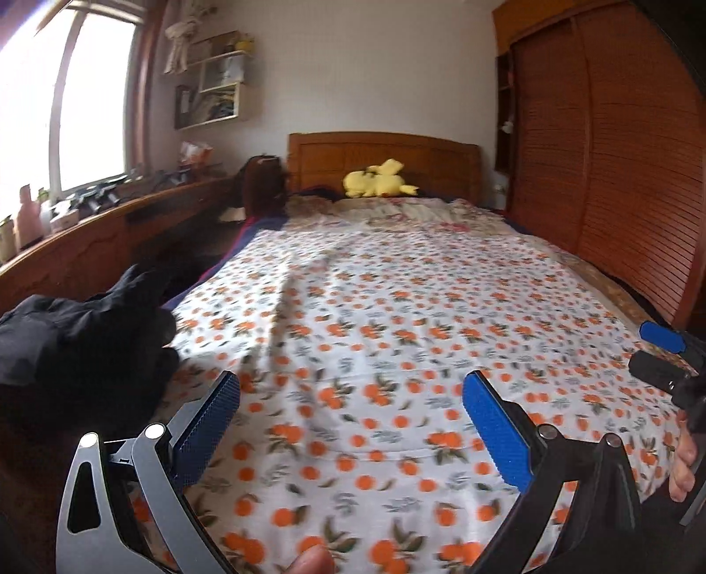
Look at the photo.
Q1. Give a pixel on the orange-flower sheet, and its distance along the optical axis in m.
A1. <397, 318>, 0.58 m

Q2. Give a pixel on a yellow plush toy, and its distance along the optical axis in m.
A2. <380, 180>, 1.71 m

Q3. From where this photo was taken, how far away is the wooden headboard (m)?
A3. Seen from the camera, the wooden headboard lies at a depth of 1.80 m.

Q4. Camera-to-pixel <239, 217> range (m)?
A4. The distance from the camera to pixel <239, 217> is 1.56 m.

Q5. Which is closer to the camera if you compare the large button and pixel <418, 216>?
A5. I can't see the large button here.

